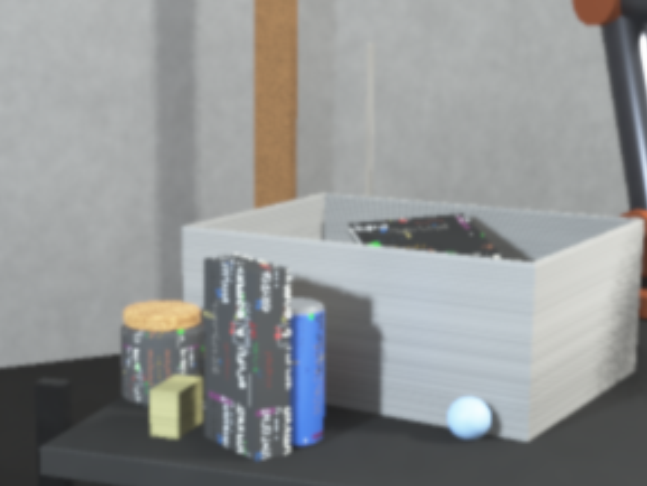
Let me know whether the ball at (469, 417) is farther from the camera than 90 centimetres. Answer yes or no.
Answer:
Yes.
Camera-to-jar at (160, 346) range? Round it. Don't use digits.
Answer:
One hundred thirty-eight centimetres.
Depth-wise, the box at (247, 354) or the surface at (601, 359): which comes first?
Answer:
The box at (247, 354).
